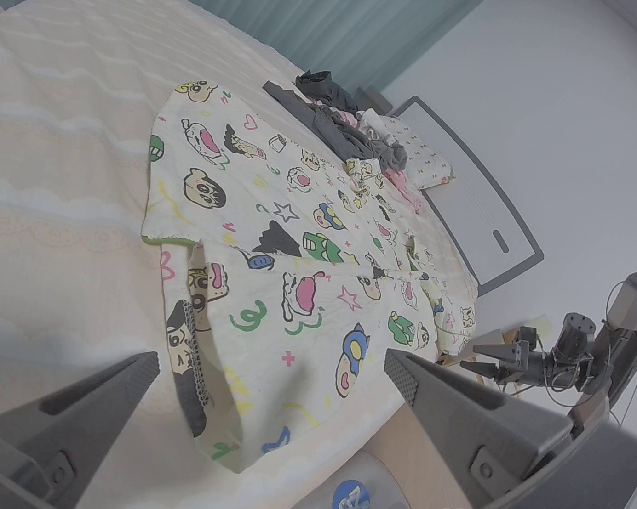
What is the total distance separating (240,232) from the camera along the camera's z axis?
17.0 cm

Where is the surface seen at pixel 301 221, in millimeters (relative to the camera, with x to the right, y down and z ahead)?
(-17, -34, 246)

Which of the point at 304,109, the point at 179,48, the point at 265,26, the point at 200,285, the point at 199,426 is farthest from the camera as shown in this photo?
the point at 265,26

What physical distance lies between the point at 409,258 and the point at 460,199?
130.1cm

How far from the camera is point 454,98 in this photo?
146.9cm

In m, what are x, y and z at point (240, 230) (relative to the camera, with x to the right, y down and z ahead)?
(-0.058, -0.018, 0.172)

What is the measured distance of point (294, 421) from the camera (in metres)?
0.103

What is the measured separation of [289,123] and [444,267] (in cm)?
67.4

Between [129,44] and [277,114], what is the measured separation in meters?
0.278

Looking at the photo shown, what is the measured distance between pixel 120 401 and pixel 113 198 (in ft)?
0.380

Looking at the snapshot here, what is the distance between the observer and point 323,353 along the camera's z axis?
13.9cm

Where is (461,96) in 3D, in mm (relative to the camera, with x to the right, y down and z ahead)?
(1098, -1106, 1434)

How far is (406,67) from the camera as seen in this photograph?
1.691 meters

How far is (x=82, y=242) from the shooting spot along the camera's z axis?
85 mm

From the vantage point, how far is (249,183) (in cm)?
21.9

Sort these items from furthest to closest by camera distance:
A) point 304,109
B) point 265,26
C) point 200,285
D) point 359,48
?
point 359,48
point 265,26
point 304,109
point 200,285

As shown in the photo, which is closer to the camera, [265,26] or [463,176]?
[265,26]

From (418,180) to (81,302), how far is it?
1.571 meters

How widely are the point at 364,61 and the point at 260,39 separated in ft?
2.863

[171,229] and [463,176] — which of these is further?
[463,176]

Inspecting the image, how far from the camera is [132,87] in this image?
0.158 meters

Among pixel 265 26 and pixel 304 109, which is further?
pixel 265 26

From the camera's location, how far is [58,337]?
0.201 ft
